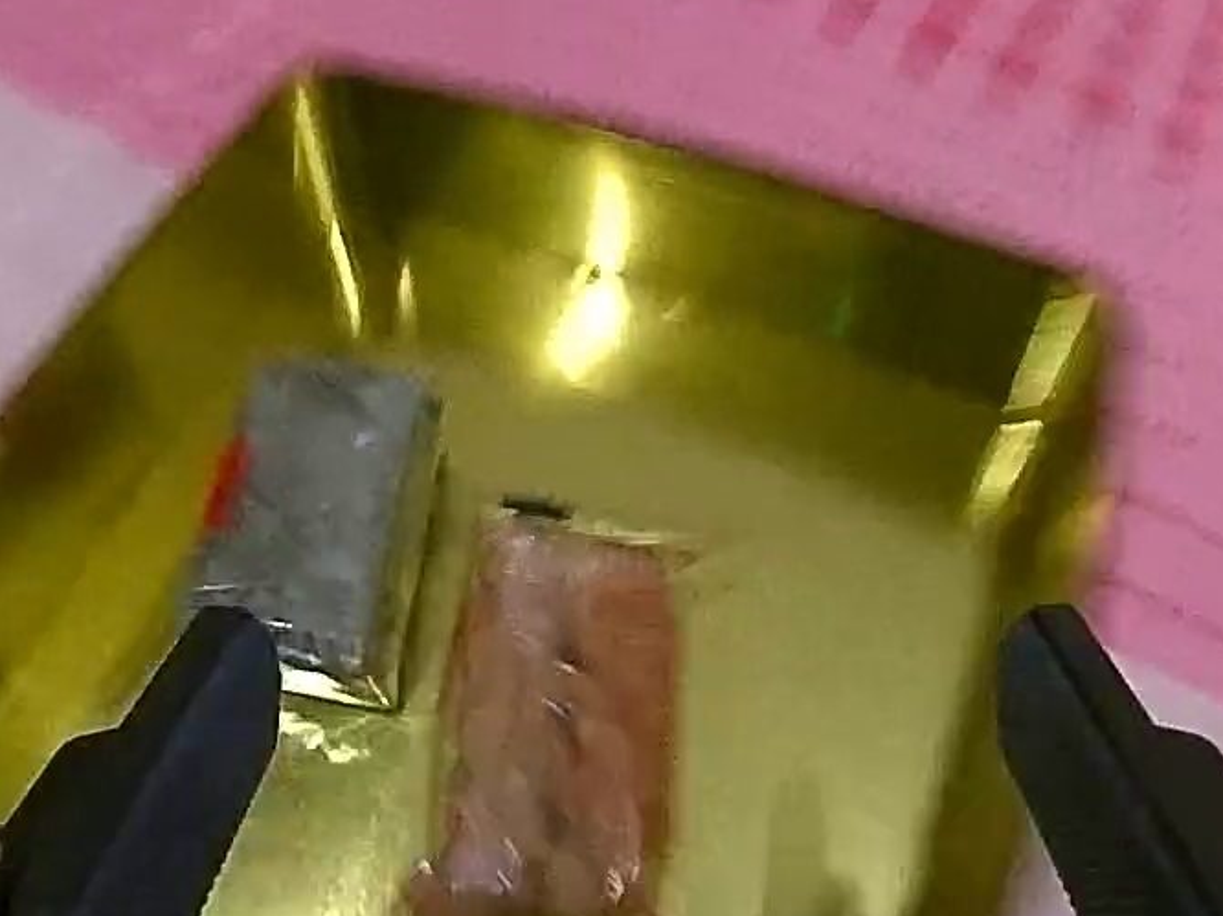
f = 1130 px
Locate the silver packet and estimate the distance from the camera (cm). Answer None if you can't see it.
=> x=324, y=525, 18.3 cm
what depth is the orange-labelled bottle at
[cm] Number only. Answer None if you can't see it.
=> None
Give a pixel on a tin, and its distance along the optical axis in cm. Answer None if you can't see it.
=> x=700, y=213, 21.9 cm
